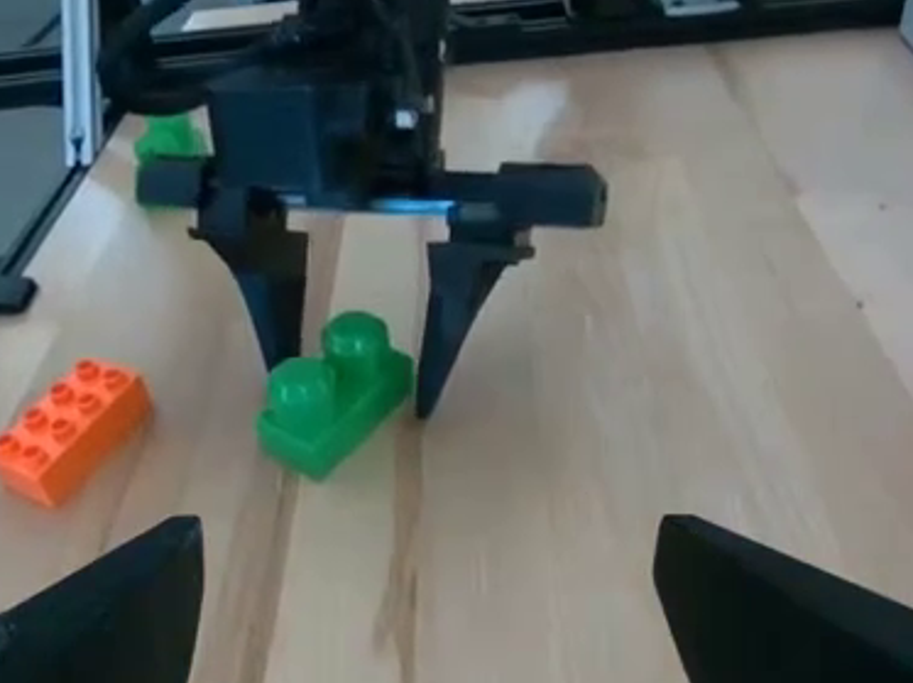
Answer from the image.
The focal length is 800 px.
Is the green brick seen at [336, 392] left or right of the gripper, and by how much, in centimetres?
Left 1.7 centimeters
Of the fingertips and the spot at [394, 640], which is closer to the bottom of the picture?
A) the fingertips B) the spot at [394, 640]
B)
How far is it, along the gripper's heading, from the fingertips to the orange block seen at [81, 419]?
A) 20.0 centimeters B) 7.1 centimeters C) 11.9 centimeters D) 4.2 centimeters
A)
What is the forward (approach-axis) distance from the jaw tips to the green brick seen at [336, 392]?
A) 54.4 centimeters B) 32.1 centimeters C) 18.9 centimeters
C)
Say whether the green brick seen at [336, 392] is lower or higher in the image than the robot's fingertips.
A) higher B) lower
A)
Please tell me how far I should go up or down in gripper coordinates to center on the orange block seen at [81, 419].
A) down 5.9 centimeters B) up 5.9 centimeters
A)
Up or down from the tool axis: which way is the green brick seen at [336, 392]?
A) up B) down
B)
